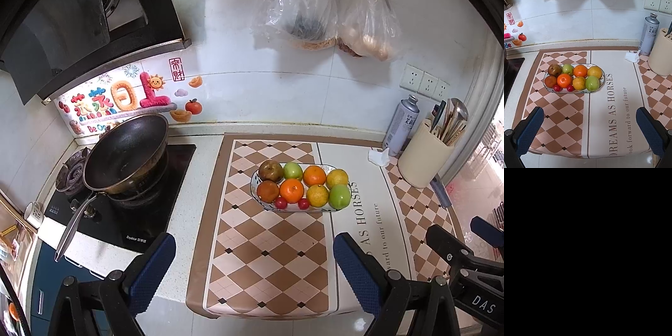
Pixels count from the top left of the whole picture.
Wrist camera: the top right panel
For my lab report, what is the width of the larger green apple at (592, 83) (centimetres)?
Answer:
Probably around 5.5 centimetres.
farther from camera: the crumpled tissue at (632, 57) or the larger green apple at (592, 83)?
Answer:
The crumpled tissue is the more distant one.
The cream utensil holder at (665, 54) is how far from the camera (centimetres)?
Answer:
Looks like 43.1 centimetres.
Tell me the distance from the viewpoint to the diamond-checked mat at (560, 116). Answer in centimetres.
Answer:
42.6 centimetres or so.
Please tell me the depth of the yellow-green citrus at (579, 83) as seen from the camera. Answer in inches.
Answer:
I'd say 17.8 inches.
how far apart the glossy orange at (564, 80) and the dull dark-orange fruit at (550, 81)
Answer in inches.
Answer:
Close to 2.3 inches.
